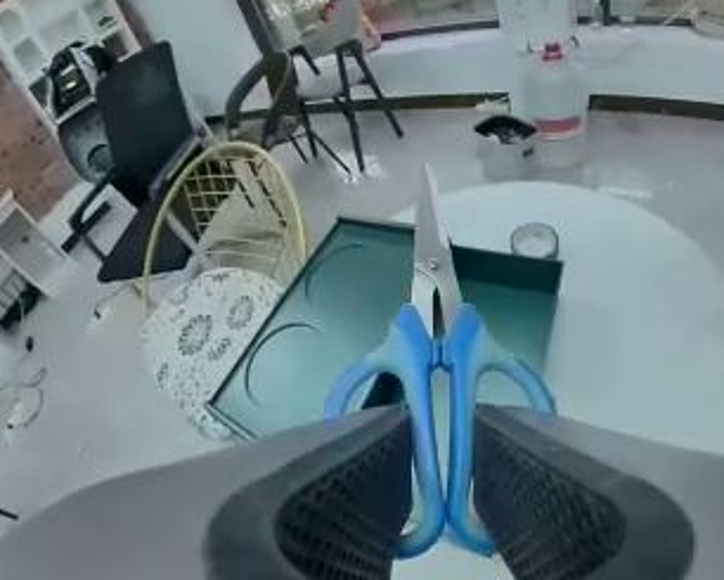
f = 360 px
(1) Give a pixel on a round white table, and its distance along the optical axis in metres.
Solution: (x=663, y=346), 0.3 m
